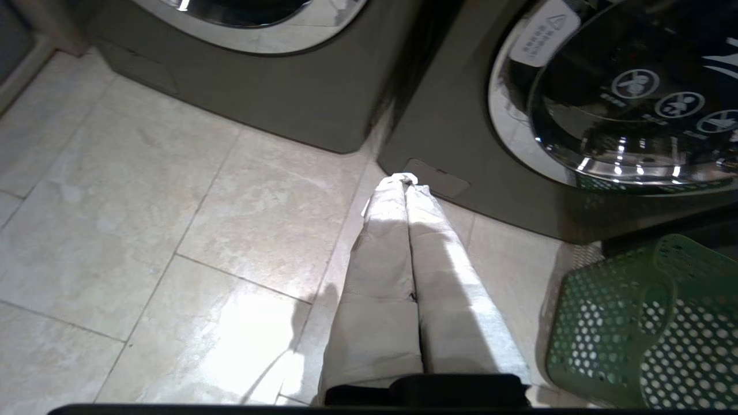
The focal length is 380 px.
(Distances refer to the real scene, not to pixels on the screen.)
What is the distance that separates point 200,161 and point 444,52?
2.169 feet

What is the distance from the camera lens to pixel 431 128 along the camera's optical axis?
761mm

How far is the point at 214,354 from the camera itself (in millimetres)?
815

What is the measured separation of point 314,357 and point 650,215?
0.830 m

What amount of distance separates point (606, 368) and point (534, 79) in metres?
0.598

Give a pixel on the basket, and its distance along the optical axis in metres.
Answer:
[610, 323], 0.790 metres

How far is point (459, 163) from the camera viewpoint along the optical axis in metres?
0.840

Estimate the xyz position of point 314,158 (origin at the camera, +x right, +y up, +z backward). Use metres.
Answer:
(-0.145, 0.141, -1.006)

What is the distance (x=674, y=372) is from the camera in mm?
863

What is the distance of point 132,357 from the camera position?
0.783 m

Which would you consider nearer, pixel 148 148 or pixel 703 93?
pixel 703 93

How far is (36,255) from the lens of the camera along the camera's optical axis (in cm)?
81.0

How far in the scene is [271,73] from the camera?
753 millimetres

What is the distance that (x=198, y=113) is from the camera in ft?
3.220

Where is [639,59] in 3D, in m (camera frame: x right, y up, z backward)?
(0.360, 0.202, -0.494)

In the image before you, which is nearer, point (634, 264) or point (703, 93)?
point (703, 93)

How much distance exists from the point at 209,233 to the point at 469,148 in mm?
627
